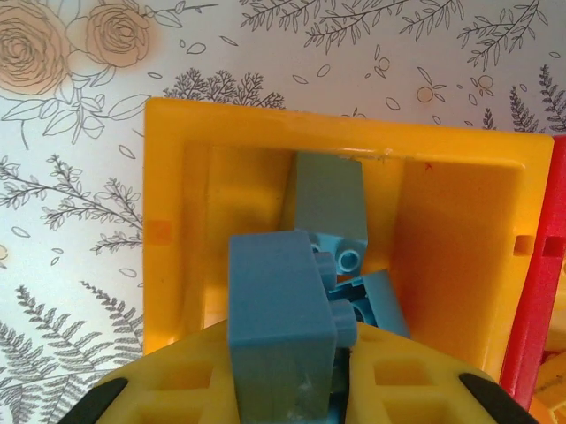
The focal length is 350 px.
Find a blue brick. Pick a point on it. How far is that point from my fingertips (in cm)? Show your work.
Where the fingertips would meet: at (292, 338), depth ≈ 9.4 cm
Blue brick: at (286, 331), depth ≈ 6.3 cm
Forward = object depth − fingertip depth = 6.3 − 9.4 = -3.1 cm
Right of the fingertips ≈ -0.2 cm
Down from the fingertips ≈ -1.2 cm
Straight-line distance = √(forward² + right² + down²) = √((-3.1)² + (-0.2)² + (-1.2)²) = 3.3 cm
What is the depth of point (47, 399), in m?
0.18
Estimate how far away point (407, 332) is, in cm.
14.0
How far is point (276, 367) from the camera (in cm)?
6.5
